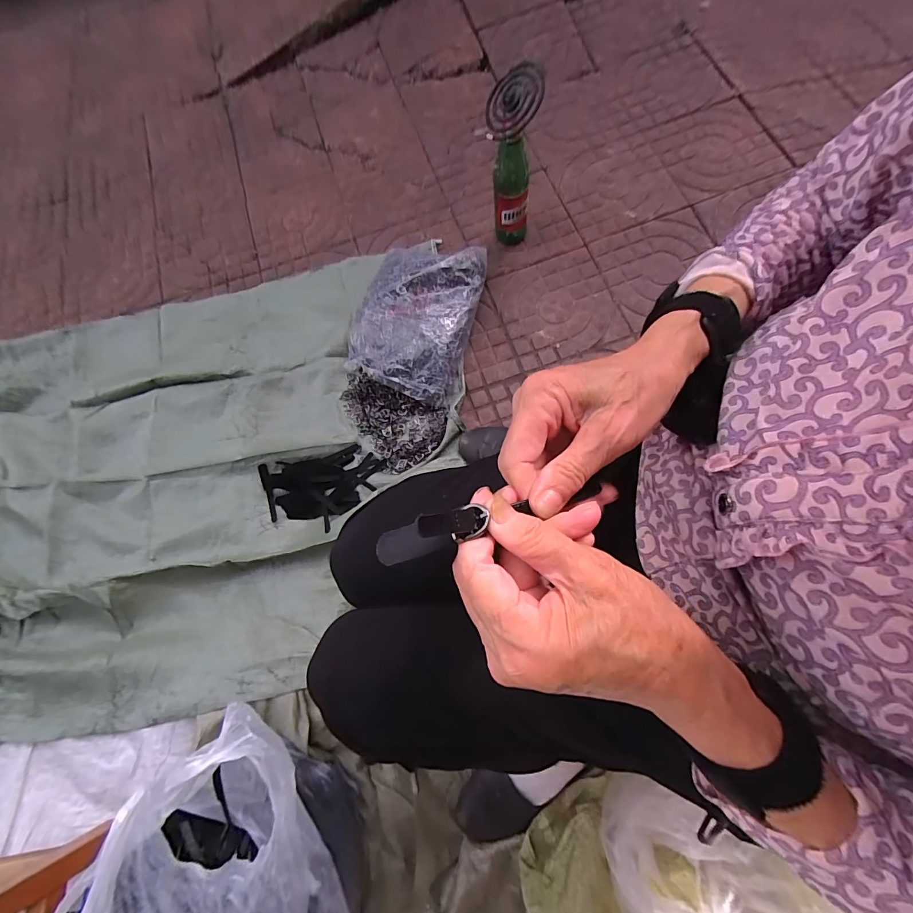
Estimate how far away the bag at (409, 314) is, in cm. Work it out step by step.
Opposite edges: (435, 240), (403, 393)
Physical span ~ 33.5 cm
Apparent span = sqrt((435 - 403)**2 + (393 - 240)**2) = 156 px
Focal length ~ 400 px
Depth = focal length * physical span / apparent span = 400 * 33.5 / 156 = 85.9 cm
